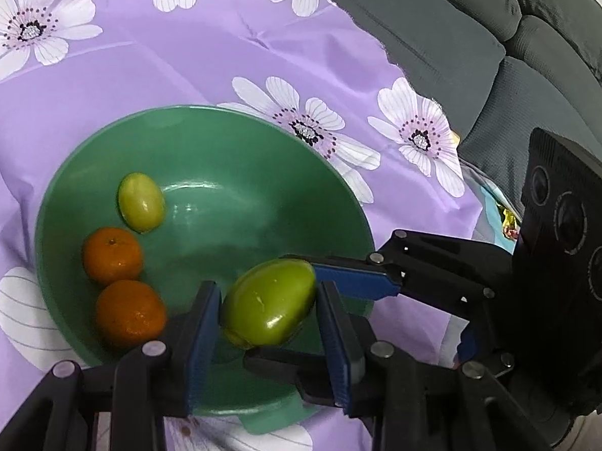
Query: Can you tell how far the fruit near <266, 305> is from the camera?
Result: Approximately 106 millimeters.
Query: i need the depth for the bowl
Result: Approximately 271 millimeters.
Query: Can you tell whether the fruit near <266, 305> is broader than 20 millimeters? (yes/no)
Result: Yes.
